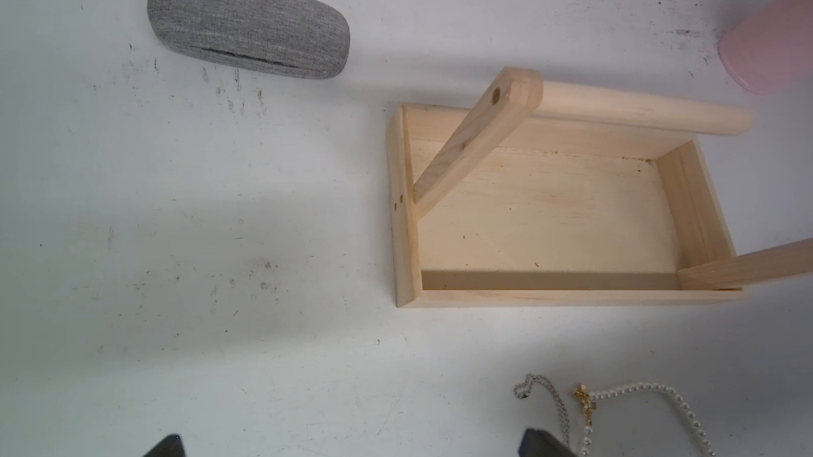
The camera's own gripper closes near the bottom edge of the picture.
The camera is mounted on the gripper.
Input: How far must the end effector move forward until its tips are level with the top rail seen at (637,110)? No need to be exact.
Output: 11 cm.
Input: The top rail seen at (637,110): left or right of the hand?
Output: Right.
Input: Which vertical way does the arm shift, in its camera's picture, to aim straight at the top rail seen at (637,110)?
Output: Up.
